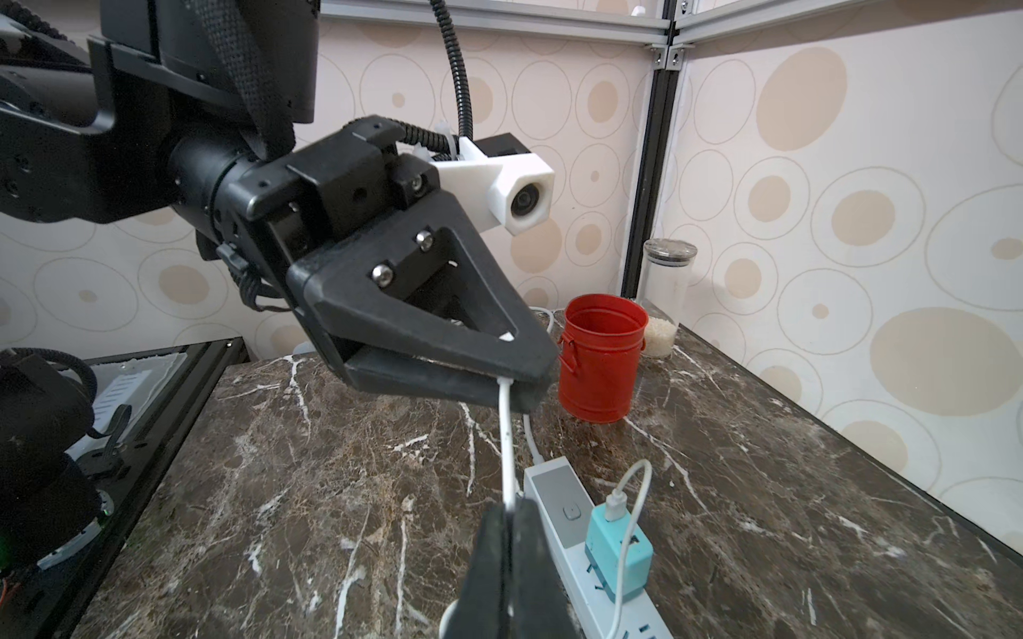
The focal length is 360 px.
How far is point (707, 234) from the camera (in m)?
0.598
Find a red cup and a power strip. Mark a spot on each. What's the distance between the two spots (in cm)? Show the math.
Red cup: at (602, 342), depth ≈ 37.6 cm
Power strip: at (555, 489), depth ≈ 31.3 cm
Difference across the image ≈ 12.9 cm
Depth difference = 37.6 - 31.3 = 6.3 cm
Distance = √(difference across the image² + depth difference²) = √(12.9² + 6.3²) = 14.4 cm
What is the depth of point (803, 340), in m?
0.482
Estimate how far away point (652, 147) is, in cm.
64.3
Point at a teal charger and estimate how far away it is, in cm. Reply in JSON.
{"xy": [605, 533], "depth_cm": 23.6}
